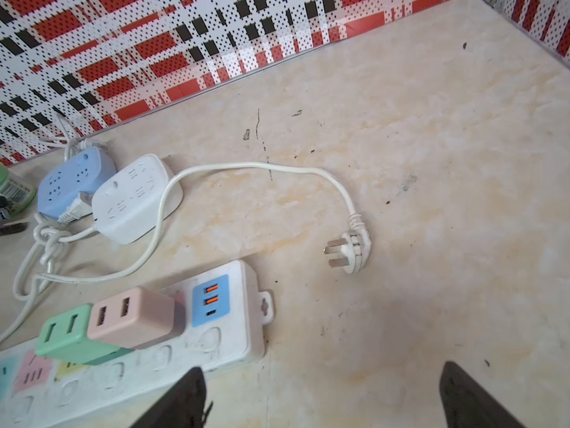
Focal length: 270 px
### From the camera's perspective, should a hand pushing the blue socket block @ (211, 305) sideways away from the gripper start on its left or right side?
right

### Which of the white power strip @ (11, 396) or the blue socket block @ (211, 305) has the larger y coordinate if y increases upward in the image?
the blue socket block

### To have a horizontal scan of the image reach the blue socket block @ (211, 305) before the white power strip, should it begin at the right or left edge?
right

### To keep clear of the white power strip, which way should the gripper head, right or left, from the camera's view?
right

